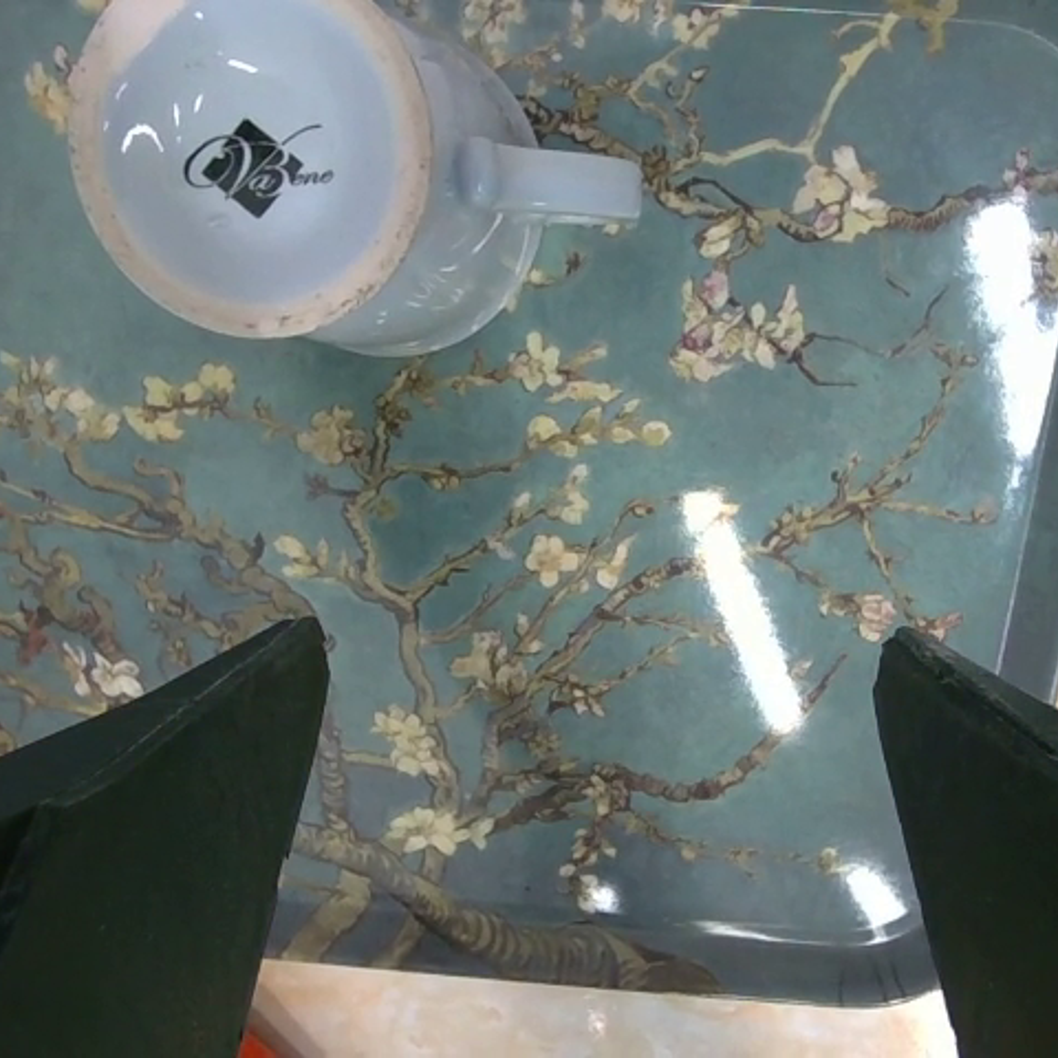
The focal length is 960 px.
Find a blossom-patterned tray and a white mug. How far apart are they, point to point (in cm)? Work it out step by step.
Blossom-patterned tray: at (611, 519), depth ≈ 28.1 cm
White mug: at (318, 181), depth ≈ 17.5 cm
Gap in the image plane ≈ 8.3 cm
Depth gap = 28.1 − 17.5 = 10.6 cm
Straight-line distance = √(gap in the image plane² + depth gap²) = √(8.3² + 10.6²) = 13.5 cm
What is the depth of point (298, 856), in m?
0.32
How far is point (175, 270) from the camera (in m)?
0.17
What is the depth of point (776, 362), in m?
0.27
